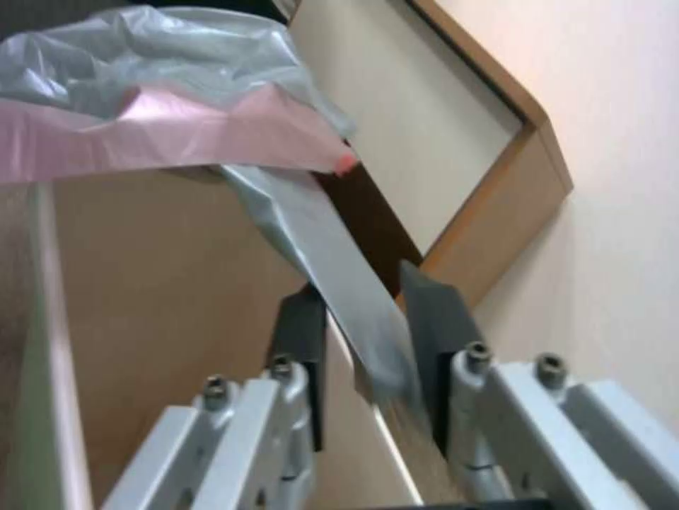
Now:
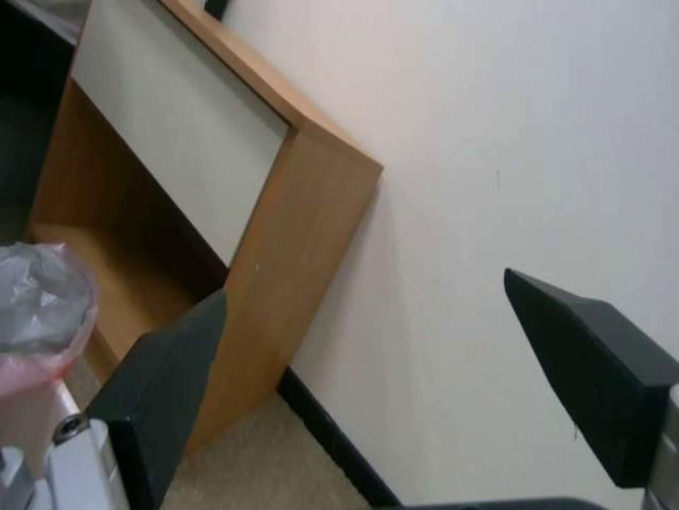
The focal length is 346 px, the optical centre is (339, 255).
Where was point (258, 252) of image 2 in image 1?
[454, 249]
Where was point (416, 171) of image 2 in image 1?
[617, 199]
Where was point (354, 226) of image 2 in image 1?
[526, 244]
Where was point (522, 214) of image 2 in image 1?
out of view
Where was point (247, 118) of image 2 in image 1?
[472, 108]
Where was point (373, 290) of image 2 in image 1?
[534, 319]
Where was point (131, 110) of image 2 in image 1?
[340, 83]
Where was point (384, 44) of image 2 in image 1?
[597, 48]
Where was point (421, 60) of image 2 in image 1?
[648, 70]
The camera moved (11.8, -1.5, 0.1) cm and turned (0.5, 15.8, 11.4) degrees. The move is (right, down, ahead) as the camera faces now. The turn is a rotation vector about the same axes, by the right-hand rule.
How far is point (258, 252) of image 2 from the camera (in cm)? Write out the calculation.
In image 1: (454, 249)
Lens distortion: small
Without the rotation = (454, 249) rotated by (-0.5, -15.8, -11.4) degrees = (352, 240)
Shift in x = 352 - 258 = 94 px
Pixels from centre = 352 - 339 = 13 px
Depth = (focal length · move right - pixels from centre · move ahead) / shift = (346 · 11.8 - 13 · 0.1) / 94 = (4082.8 - 1.3) / 94 = 4081.5 / 94 = 43.4 cm
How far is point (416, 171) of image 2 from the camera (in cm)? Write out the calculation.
In image 1: (617, 199)
Lens distortion: small, but non-square pixels can throw off triangulation
Depth ≈ 65.6 cm
